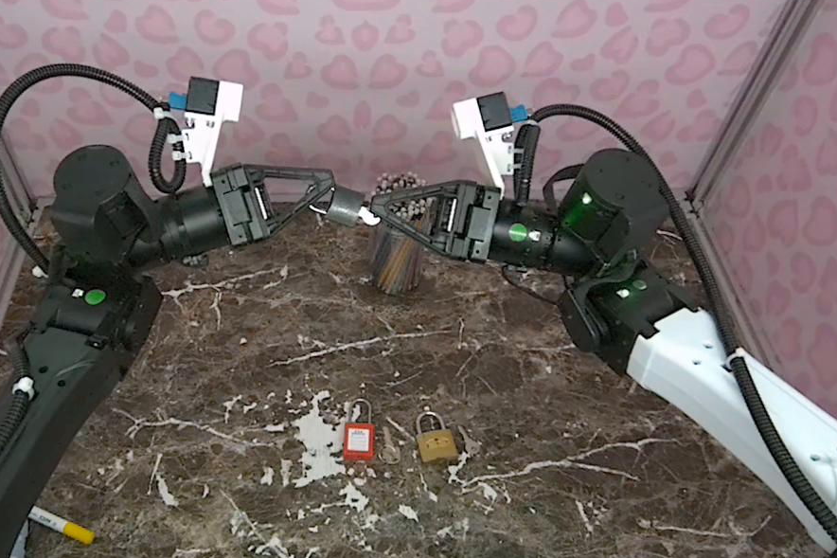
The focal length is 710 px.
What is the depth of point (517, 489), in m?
0.901
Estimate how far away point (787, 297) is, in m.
1.060
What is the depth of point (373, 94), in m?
1.107
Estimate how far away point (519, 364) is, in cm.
101.7
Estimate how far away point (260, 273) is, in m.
1.134
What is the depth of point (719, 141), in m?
1.166
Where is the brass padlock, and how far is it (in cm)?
(436, 443), 92.9 cm
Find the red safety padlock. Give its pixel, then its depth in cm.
(361, 441), 92.6 cm
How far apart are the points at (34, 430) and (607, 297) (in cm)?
44.2
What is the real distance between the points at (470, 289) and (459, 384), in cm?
17.5
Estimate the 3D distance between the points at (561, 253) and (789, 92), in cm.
69.6
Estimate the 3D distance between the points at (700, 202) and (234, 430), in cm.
89.9
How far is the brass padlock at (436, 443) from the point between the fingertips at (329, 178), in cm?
45.9
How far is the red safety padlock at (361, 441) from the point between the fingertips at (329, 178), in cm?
43.4
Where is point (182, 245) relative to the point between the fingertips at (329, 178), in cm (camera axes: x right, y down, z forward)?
-12.3, 6.0, -3.4
